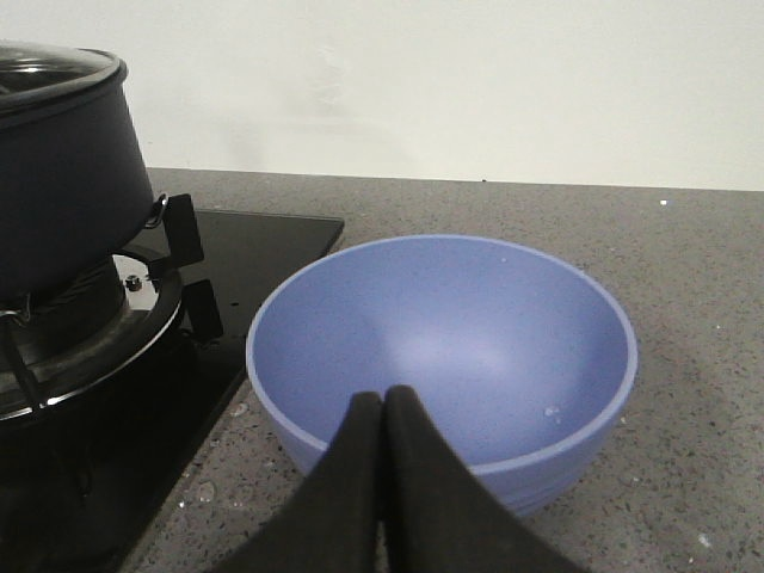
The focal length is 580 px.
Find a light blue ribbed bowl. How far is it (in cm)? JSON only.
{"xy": [442, 359], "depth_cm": 29.4}
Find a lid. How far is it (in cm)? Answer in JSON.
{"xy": [54, 71], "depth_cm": 32.8}
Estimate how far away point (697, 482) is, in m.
0.25
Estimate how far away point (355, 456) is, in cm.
8.6
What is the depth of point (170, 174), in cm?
59.0
